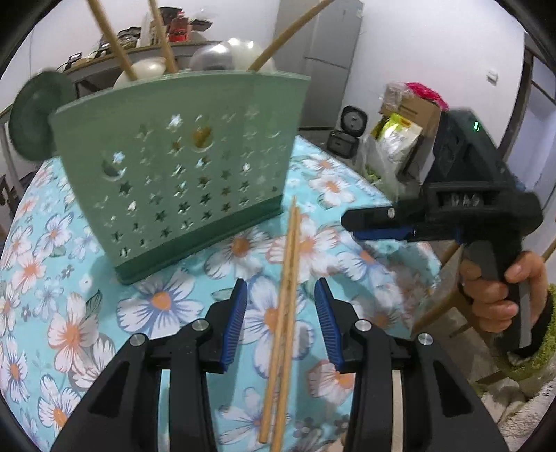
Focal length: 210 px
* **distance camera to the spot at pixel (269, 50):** 0.097 meters
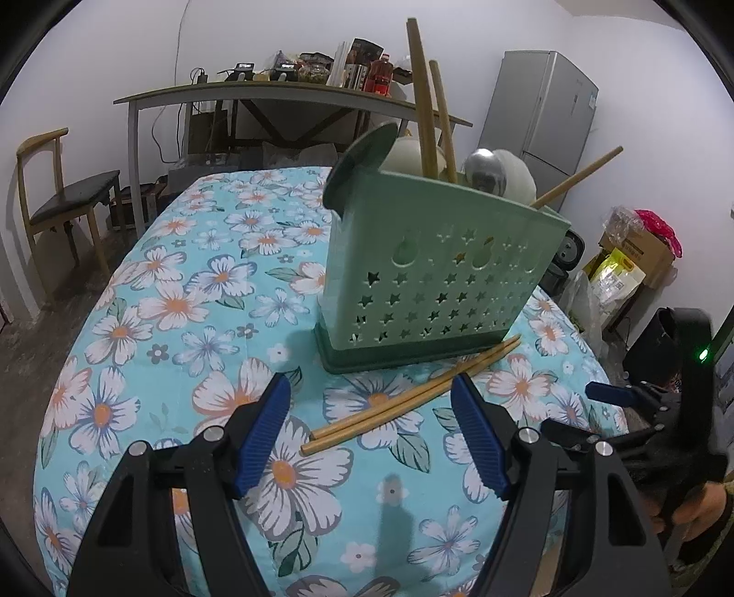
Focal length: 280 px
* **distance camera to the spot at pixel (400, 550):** 0.108 meters
